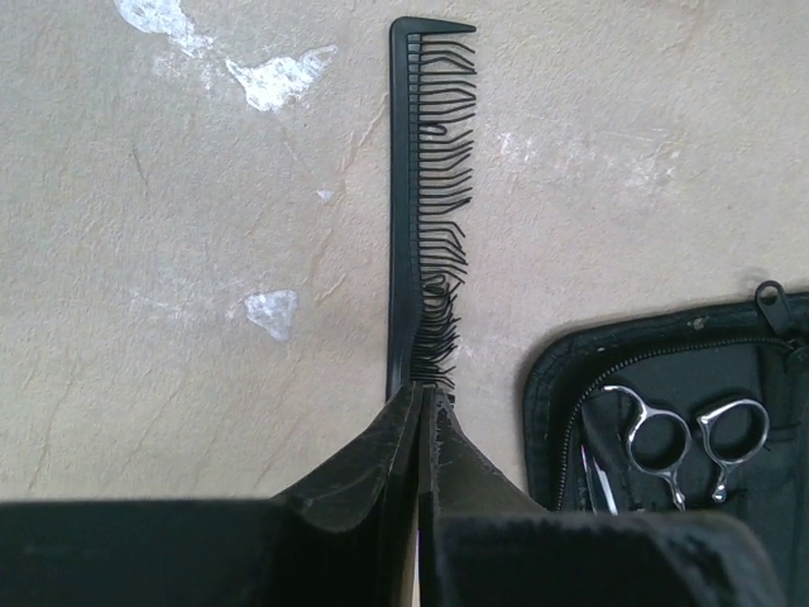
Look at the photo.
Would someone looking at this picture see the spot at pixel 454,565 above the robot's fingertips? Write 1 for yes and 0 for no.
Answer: 0
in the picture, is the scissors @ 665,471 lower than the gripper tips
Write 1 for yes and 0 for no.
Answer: 1
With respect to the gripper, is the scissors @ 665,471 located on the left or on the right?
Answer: right
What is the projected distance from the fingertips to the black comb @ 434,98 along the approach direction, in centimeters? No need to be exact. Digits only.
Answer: 7
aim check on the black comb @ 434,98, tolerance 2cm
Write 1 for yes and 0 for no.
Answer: 0
